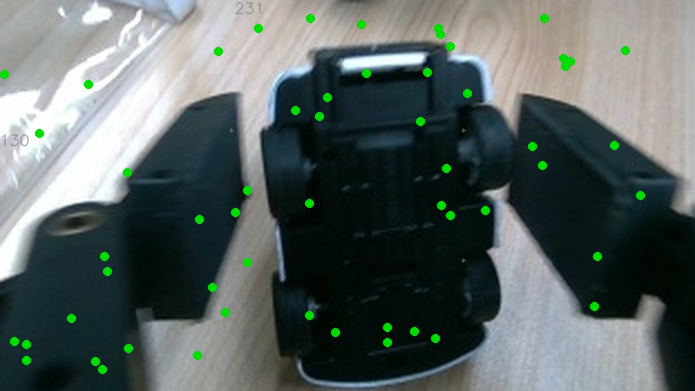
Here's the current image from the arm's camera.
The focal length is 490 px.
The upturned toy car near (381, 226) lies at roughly 0.092 m from the camera.
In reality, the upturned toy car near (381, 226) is 0.038 m wide.
